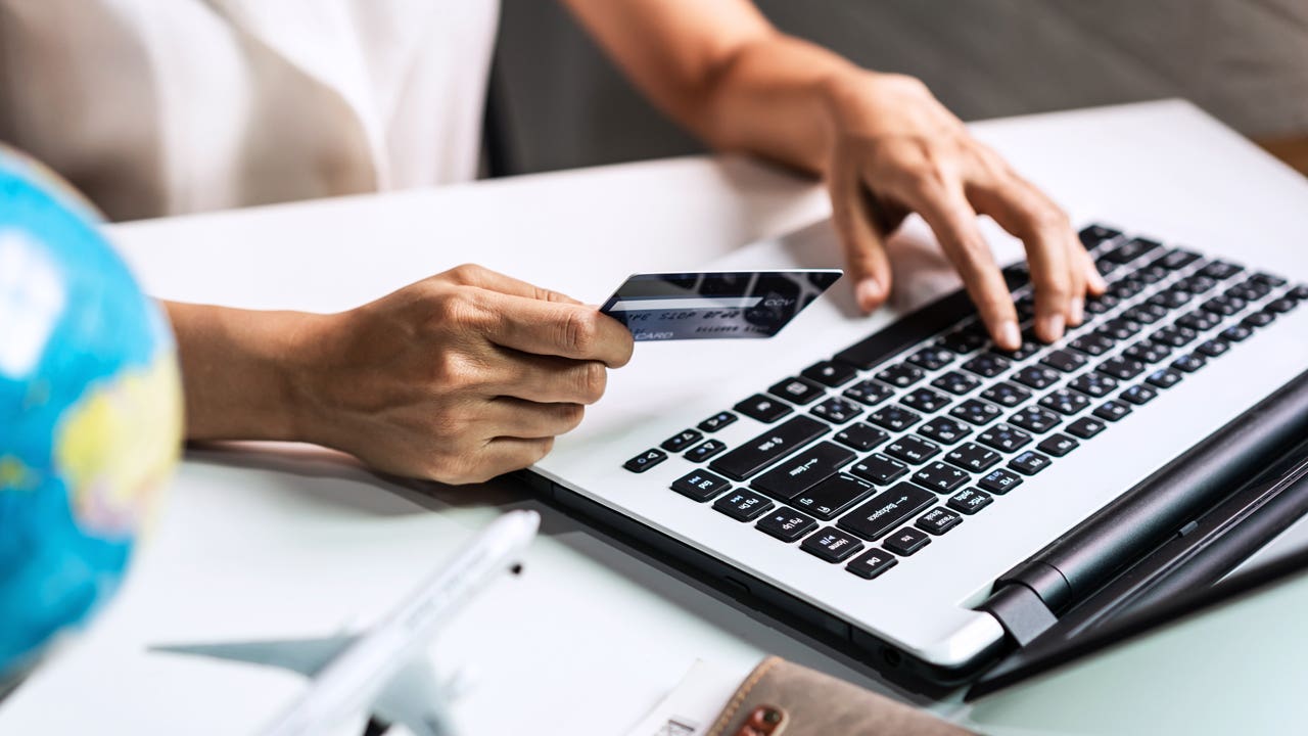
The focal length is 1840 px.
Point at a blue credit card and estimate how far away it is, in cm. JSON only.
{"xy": [714, 303], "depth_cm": 61.3}
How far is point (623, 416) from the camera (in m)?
0.677
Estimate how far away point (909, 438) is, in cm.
65.5
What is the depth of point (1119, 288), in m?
0.786
